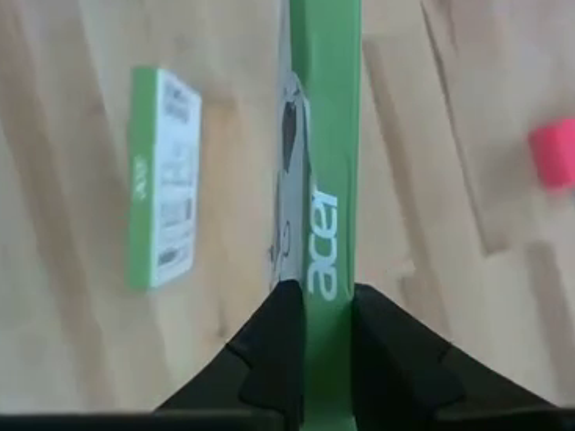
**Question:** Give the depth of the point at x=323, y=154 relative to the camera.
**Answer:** 9.3 cm

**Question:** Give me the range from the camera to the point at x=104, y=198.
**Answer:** 35.1 cm

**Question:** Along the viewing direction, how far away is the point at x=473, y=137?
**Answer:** 32.8 cm

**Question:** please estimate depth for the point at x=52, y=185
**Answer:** 35.4 cm

